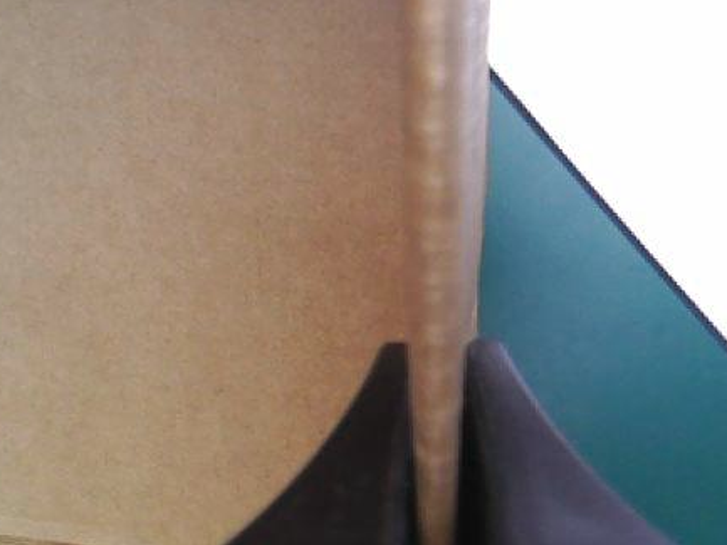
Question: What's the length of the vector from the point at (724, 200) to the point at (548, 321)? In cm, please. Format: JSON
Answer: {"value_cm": 6.6}

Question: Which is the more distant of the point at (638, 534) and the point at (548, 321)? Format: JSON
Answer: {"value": "point at (548, 321)"}

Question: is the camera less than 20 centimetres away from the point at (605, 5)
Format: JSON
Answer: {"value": false}

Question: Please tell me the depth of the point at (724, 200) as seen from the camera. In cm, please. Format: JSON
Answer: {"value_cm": 24.9}

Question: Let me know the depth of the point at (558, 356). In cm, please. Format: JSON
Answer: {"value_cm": 25.7}

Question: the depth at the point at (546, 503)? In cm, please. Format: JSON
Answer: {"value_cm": 8.0}

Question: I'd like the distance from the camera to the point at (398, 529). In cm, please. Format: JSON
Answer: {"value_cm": 7.8}

